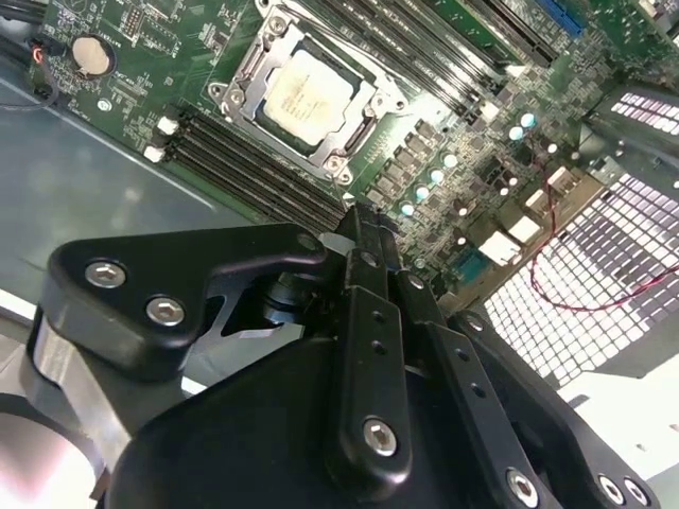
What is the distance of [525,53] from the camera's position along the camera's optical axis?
9.10 inches

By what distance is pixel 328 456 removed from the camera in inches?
2.42

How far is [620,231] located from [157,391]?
0.752 feet

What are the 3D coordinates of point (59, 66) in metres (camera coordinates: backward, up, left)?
(-0.242, 0.109, 0.162)

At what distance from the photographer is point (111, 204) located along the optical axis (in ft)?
0.727

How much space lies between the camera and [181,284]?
7.6cm

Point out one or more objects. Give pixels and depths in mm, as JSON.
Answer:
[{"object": "chip", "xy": [305, 99], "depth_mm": 242}]

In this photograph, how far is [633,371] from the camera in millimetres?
163

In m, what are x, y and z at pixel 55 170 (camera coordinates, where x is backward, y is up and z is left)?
(-0.214, 0.042, 0.145)

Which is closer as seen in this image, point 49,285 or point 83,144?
point 49,285

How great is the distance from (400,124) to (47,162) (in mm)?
195

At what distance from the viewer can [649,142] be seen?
205mm

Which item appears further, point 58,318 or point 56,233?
point 56,233

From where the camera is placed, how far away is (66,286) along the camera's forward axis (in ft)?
0.212

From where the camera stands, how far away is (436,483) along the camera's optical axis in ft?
0.217

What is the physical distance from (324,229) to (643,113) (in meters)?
0.191

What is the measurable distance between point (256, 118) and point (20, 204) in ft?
0.418

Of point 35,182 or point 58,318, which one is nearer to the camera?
point 58,318
